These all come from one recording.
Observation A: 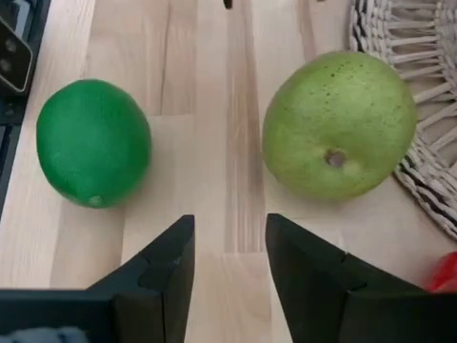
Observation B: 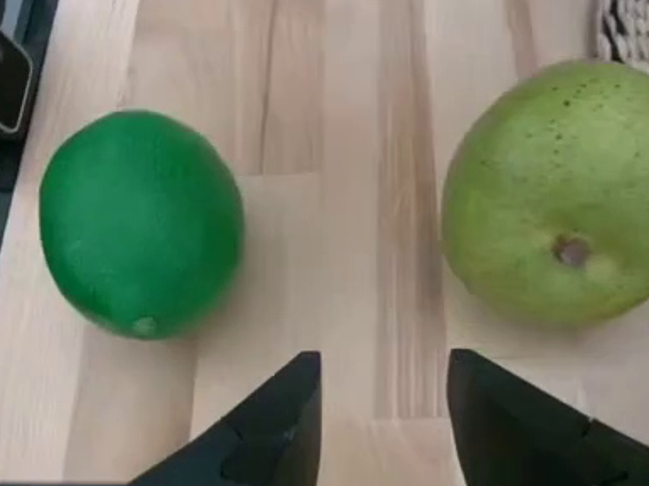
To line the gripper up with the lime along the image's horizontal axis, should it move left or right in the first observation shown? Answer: left
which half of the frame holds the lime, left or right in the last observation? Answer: left
